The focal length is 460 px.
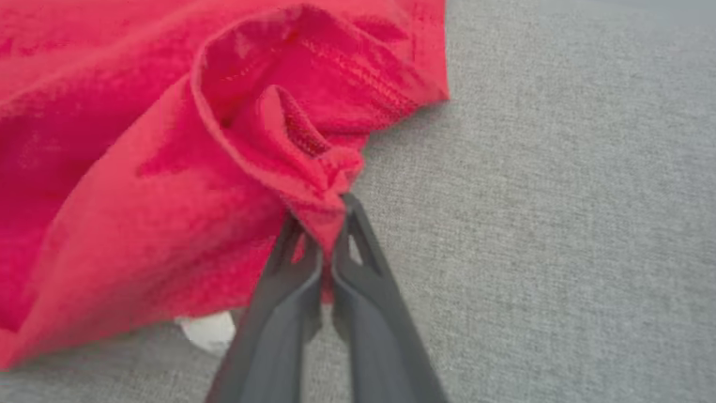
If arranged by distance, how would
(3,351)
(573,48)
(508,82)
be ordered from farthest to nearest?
1. (573,48)
2. (508,82)
3. (3,351)

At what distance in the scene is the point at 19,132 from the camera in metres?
0.14

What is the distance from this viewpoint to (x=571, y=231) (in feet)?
0.60

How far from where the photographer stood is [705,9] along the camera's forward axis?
0.55 meters

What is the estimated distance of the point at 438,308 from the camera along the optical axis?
6.41 inches

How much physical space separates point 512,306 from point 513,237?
0.03m

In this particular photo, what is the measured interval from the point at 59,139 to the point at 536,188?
0.577 feet

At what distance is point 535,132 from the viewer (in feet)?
0.69

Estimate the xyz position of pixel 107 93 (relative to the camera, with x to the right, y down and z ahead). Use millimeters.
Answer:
(-80, -35, 139)

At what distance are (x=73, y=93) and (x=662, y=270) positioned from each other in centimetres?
20.9

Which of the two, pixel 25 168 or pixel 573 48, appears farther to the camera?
pixel 573 48

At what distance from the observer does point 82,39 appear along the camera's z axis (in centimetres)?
18.2

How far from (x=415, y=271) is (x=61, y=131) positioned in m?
0.13

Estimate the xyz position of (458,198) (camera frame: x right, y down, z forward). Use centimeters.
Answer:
(3.9, -0.2, 18.7)

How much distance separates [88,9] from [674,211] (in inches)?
10.21

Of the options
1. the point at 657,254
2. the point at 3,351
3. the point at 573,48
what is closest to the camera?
the point at 3,351

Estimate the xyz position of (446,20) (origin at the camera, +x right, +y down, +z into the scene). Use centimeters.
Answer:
(4.9, -10.2, 25.9)

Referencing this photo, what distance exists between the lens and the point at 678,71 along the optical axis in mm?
242

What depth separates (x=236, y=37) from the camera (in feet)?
0.46

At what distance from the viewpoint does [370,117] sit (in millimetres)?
172

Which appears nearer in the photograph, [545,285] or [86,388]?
[86,388]

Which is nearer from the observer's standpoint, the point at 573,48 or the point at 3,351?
the point at 3,351

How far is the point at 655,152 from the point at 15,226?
25.8 centimetres
